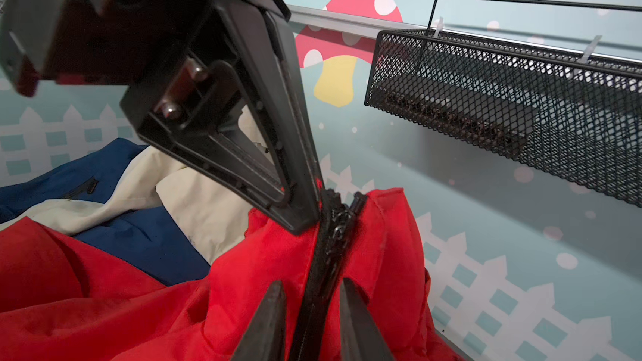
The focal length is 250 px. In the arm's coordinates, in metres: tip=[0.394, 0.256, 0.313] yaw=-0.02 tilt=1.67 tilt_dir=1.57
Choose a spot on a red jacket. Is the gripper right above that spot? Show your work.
Red jacket: pixel (69, 319)
Where the gripper would land: (311, 313)
Gap right in the picture ~ -0.174 m
Gap up in the picture ~ 0.078 m (as if seen from straight overhead; perspective puts the point's pixel below the landing spot)
Picture right, in the arm's axes = (cos(yaw), sin(yaw)) = (cos(-0.02), sin(-0.02)) = (1.000, -0.020)
Picture up, in the arm's axes = (-sin(yaw), cos(yaw)) = (0.020, 1.000)
Move = gap right * picture right + gap up * picture up = -0.174 * (1.000, -0.020) + 0.078 * (0.020, 1.000) = (-0.172, 0.081) m
Target = tip + move = (0.394, 0.256) + (-0.172, 0.081) = (0.222, 0.337) m
Distance to move = sqrt((-0.172)**2 + 0.081**2) = 0.190 m
Lined up (within 0.02 m)? 0.190 >= 0.02, so no
